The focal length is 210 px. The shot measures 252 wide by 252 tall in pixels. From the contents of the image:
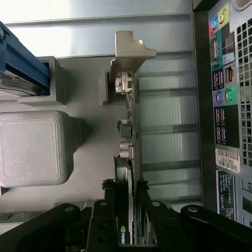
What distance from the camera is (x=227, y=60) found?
0.608 ft

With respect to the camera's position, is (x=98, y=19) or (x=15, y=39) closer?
(x=15, y=39)

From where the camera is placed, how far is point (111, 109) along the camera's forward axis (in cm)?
21.2

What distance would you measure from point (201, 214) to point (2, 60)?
0.116 m

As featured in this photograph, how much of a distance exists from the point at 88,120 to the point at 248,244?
0.164 metres

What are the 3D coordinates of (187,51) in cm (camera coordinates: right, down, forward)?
(6.4, -7.8, 22.1)

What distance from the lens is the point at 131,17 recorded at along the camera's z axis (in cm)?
21.7

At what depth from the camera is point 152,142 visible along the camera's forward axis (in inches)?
8.82

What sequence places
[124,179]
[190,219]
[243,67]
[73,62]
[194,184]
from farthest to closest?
[194,184]
[73,62]
[243,67]
[124,179]
[190,219]

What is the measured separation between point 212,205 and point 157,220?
6.04 inches

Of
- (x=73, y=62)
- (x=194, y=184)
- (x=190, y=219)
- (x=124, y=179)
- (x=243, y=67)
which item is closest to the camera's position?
(x=190, y=219)

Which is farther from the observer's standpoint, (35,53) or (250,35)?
(35,53)

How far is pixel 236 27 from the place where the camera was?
0.172 metres

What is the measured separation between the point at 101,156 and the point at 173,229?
13.7cm

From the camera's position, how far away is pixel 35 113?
71 millimetres

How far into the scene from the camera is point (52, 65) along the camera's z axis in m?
0.165

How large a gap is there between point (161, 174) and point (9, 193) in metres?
0.161

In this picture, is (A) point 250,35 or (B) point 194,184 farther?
(B) point 194,184

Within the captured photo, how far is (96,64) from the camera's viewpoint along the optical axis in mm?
210

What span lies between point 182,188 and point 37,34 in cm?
22.5

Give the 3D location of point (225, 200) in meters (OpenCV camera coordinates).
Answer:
(0.102, 0.077, 0.217)

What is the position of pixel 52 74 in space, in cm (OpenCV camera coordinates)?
(-6.0, -4.2, 16.5)

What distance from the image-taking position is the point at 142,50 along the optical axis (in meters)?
0.115
